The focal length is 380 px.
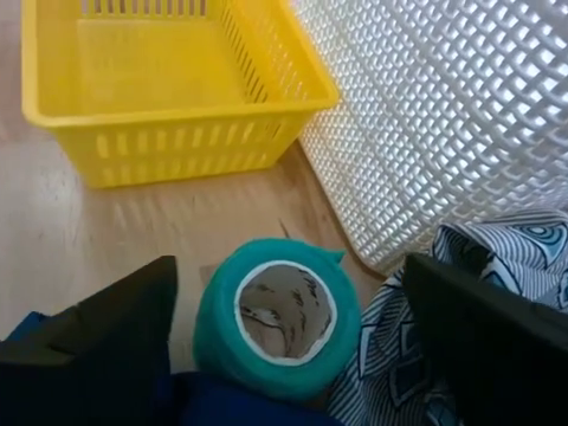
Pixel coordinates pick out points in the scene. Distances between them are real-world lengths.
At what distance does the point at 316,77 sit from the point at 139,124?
0.255 feet

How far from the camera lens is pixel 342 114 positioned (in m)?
0.17

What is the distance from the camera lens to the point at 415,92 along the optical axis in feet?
0.42

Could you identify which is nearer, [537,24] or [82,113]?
[537,24]

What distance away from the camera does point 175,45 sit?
0.24 metres

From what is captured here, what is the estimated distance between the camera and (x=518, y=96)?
0.321 feet

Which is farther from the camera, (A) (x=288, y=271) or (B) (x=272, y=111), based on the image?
(B) (x=272, y=111)

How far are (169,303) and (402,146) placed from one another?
93 millimetres

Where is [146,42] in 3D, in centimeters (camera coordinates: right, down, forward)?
(-8.5, -10.6, 23.3)

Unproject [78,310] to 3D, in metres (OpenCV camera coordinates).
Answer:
(-0.038, 0.018, 0.069)

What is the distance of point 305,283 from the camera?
0.391ft

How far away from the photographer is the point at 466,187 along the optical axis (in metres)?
0.12

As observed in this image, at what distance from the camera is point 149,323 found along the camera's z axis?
8.4cm

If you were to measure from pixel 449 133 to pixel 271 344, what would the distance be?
9.8 centimetres

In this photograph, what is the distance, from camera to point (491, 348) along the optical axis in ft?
0.25

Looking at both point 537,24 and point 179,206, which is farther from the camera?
point 179,206

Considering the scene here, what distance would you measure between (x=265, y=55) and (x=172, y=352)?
0.501 feet

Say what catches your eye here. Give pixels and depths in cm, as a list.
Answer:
- dark green roll (278, 318): 15.2 cm
